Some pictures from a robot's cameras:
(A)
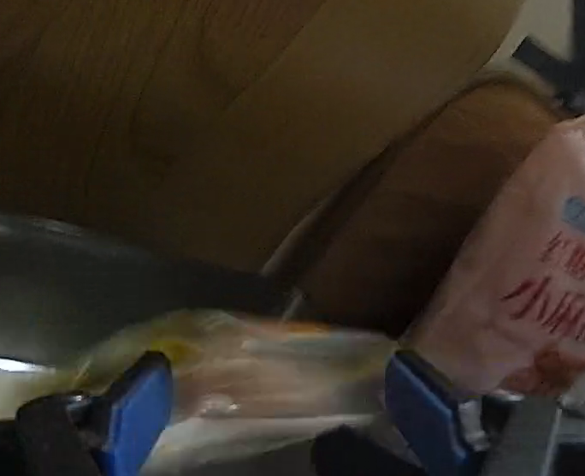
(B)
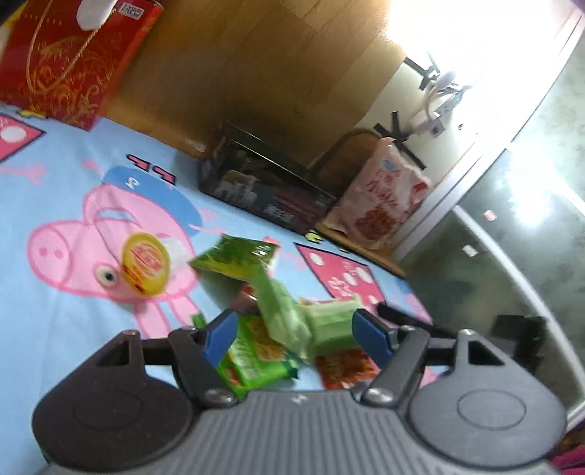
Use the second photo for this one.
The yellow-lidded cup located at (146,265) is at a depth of 173 mm.
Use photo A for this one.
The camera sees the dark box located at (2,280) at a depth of 211 mm.
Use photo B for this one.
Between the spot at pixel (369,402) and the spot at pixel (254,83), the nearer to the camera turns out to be the spot at pixel (369,402).
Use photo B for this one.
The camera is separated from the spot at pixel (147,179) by 280 mm.
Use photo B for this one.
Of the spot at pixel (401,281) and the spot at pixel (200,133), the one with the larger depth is the spot at pixel (401,281).
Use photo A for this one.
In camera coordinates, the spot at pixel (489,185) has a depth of 382 mm.
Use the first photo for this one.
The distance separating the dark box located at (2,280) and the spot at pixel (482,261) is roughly 260 mm.
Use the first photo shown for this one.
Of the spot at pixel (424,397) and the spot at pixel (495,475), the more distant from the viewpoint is the spot at pixel (424,397).
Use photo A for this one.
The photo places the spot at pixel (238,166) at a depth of 303 mm.
